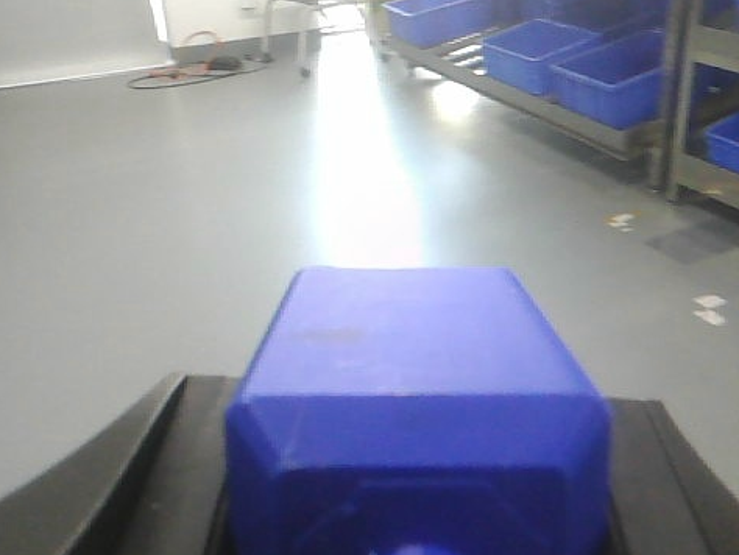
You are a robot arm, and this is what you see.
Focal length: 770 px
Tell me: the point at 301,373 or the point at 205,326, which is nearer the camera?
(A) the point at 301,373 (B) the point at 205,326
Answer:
(A) the point at 301,373
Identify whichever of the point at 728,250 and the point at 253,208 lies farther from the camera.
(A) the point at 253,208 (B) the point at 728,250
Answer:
(A) the point at 253,208
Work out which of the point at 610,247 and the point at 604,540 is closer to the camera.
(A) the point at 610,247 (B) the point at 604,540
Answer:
(B) the point at 604,540
